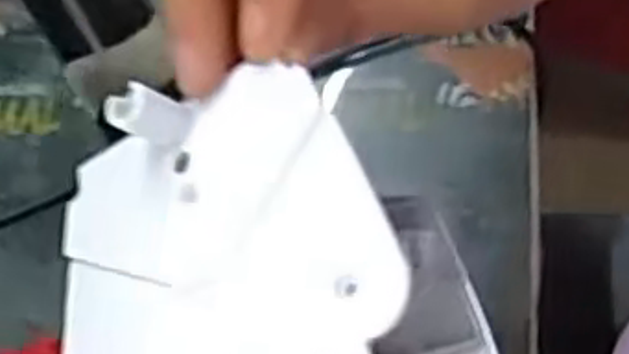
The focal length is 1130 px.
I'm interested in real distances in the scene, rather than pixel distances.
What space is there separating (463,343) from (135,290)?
0.081m

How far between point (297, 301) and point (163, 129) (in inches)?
1.93

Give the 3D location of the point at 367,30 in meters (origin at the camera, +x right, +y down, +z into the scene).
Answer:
(0.012, -0.031, 0.242)

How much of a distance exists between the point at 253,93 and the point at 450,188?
0.202m

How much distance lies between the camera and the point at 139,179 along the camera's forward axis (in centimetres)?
23.6

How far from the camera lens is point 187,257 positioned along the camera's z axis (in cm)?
22.6

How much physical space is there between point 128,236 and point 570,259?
16.28 inches

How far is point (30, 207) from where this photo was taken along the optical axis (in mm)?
439

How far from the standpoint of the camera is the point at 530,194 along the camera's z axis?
421 millimetres

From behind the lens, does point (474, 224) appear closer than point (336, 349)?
No

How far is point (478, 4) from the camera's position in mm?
258

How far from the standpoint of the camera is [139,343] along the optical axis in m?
0.227

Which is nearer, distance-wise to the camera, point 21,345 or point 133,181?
point 133,181

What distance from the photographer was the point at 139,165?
237 mm

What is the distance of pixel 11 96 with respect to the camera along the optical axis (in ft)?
1.534

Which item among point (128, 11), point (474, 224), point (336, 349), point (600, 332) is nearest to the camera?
point (336, 349)

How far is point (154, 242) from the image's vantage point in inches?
9.11

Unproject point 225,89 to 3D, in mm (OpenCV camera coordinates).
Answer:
(-18, -18, 230)

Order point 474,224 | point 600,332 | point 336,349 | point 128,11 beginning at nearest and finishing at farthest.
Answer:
point 336,349, point 128,11, point 474,224, point 600,332

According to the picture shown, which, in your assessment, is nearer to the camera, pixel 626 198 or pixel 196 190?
pixel 196 190

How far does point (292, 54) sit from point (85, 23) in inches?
5.94

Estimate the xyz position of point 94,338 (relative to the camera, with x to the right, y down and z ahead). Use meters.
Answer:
(-0.045, 0.033, 0.235)
